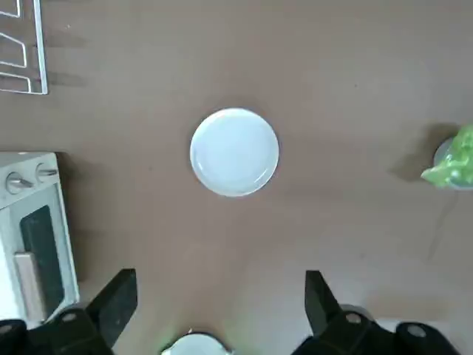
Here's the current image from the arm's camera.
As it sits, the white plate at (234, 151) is 1.6 centimetres tall.
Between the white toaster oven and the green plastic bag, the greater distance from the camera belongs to the green plastic bag.
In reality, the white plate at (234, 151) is 18.3 centimetres wide.
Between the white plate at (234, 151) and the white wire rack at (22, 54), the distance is 45.9 centimetres.
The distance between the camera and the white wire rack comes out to 55.9 centimetres.
